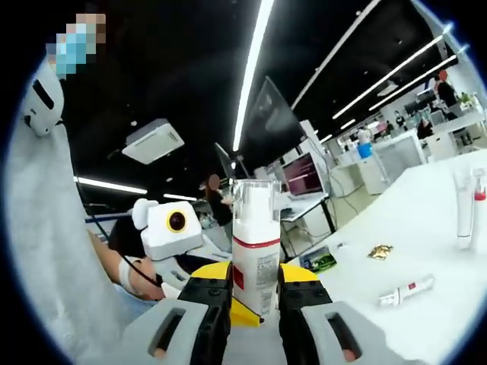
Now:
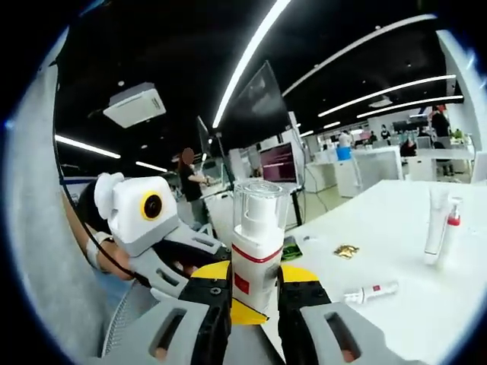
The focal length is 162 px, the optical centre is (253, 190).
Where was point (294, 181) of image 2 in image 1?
[321, 190]
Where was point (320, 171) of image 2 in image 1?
[347, 173]
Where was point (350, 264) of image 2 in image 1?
[385, 265]
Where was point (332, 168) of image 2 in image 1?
[357, 168]
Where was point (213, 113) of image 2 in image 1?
[230, 137]
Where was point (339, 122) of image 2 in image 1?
[354, 120]
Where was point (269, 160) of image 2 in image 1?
[294, 173]
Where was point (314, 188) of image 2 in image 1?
[341, 192]
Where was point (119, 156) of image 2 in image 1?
[146, 191]
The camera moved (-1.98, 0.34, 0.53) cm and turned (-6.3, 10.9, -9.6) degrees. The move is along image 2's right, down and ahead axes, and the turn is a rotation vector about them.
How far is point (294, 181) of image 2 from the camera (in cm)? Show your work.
In image 1: (321, 190)
Lens distortion: small
With the camera's turn undone = (321, 190) rotated by (6.3, -10.9, 9.6) degrees = (288, 181)
Disparity in x = 288 - 294 = -6 px, too small to triangulate
Estimated depth ≈ 81.8 cm
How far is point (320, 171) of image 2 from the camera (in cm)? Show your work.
In image 1: (347, 173)
Lens distortion: too large to triangulate
Estimated depth ≈ 364.6 cm
